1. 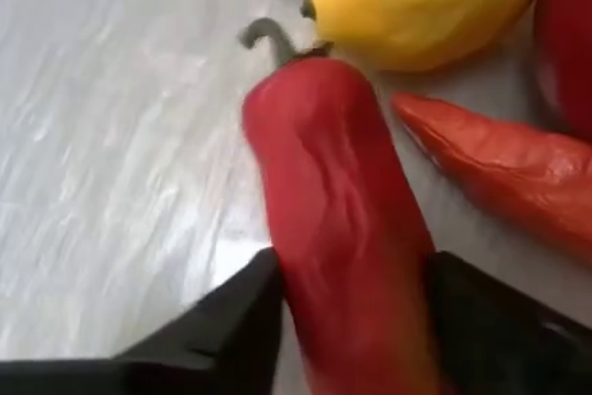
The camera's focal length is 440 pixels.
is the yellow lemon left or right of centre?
right

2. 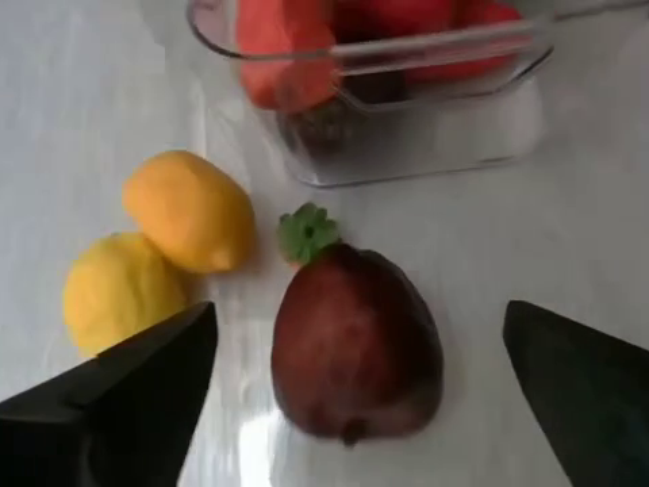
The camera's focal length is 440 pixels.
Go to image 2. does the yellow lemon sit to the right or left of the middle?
left

